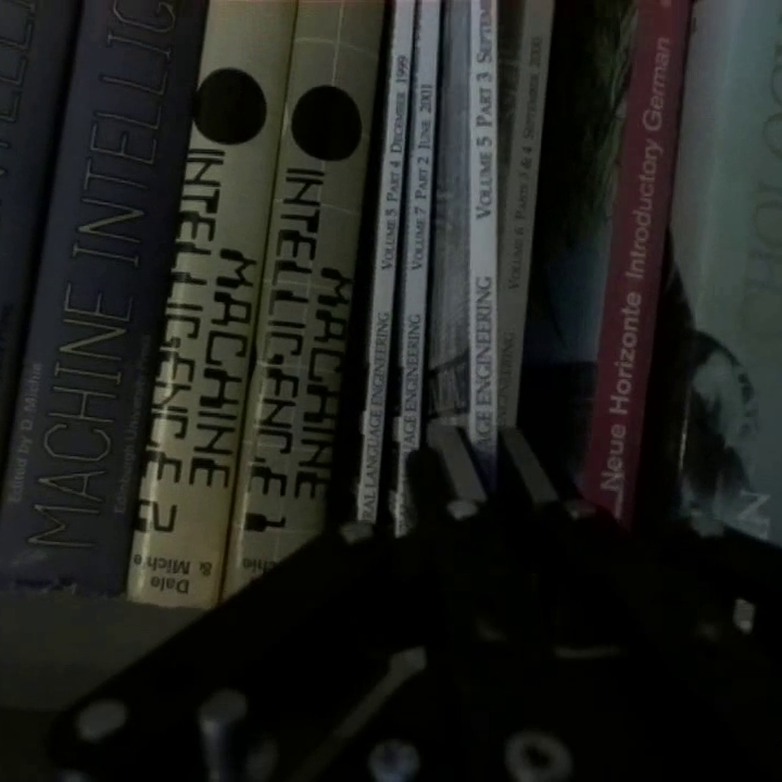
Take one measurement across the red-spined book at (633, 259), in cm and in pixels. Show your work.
Real span ≈ 1.5 cm
Endpoints: (609, 257), (662, 263)
Apparent span = √((662 − 609)² + (263 − 257)²) = 53 px
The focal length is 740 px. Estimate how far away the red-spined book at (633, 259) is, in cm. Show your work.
Distance = focal length × real span / apparent span = 740 × 1.5 / 53 = 20.9 cm
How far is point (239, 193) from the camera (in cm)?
22.9
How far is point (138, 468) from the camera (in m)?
0.23
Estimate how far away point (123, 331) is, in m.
0.22
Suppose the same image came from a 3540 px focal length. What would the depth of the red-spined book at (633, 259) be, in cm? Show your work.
Distance = focal length × real span / apparent span = 3540 × 1.5 / 53 = 100.2 cm
